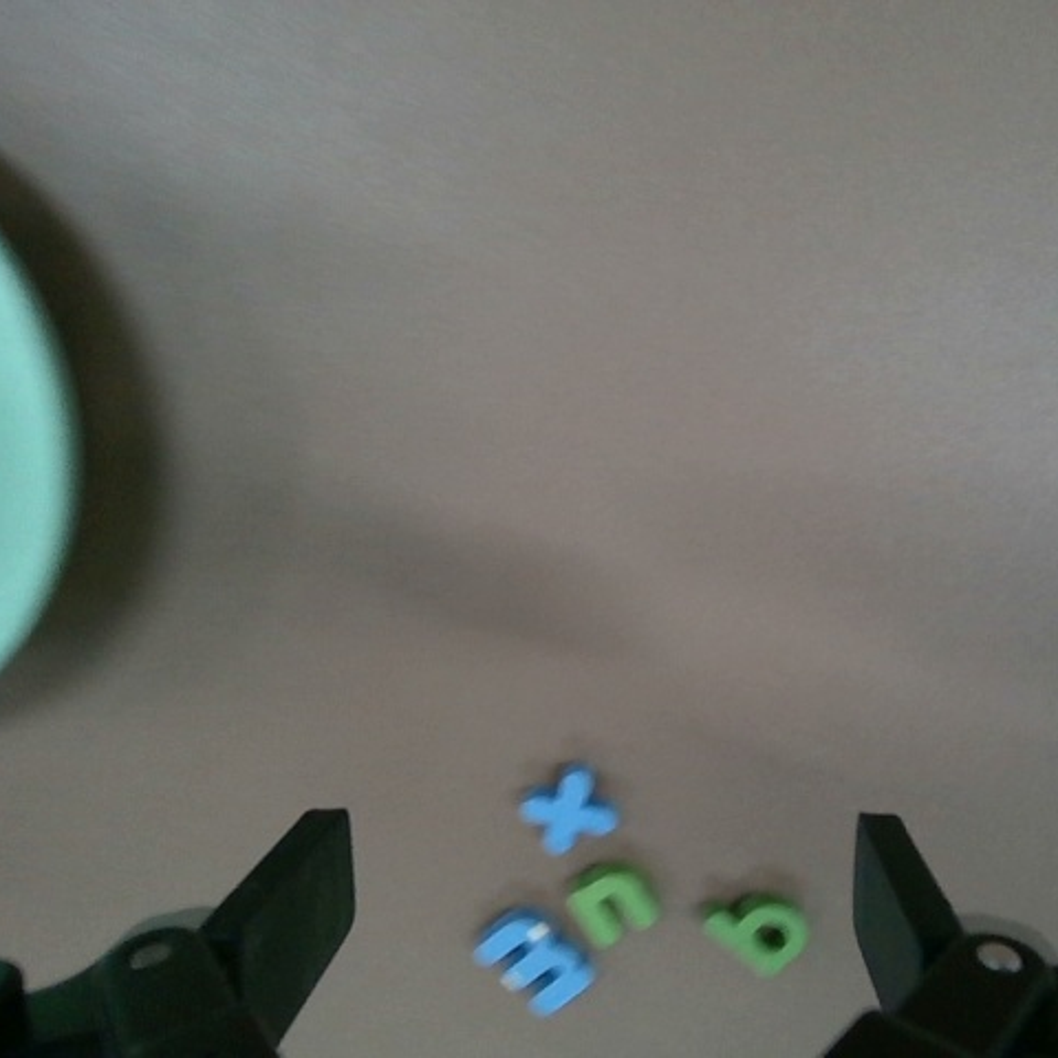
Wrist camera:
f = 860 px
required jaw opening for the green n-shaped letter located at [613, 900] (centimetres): 3
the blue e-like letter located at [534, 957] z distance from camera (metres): 0.29
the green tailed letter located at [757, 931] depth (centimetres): 29
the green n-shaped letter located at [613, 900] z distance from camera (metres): 0.29
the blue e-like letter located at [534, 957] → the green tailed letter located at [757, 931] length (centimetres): 8
